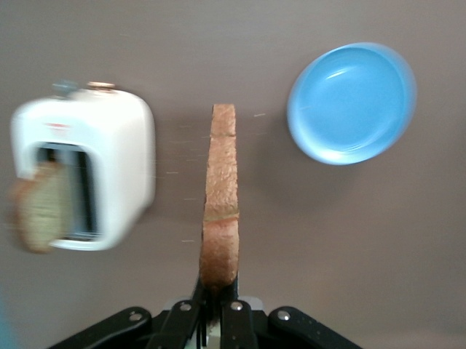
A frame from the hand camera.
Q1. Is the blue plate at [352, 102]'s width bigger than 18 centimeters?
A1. yes

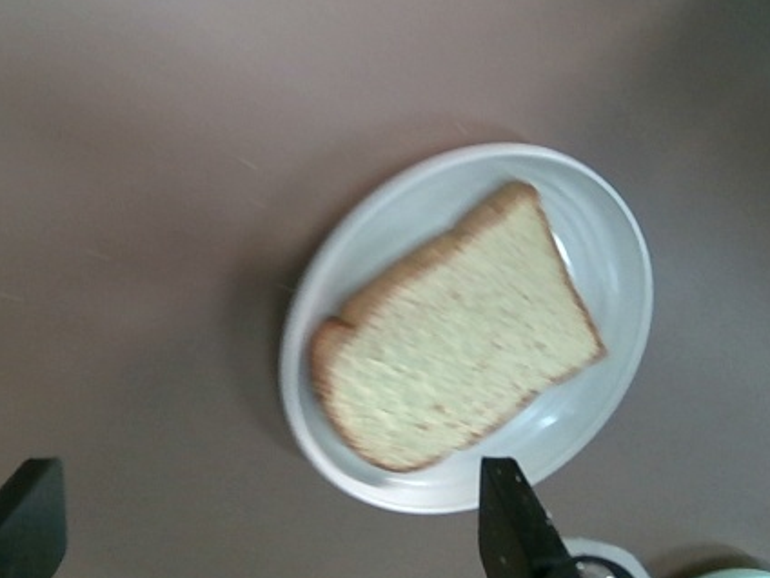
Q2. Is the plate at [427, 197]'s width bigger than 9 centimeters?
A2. yes

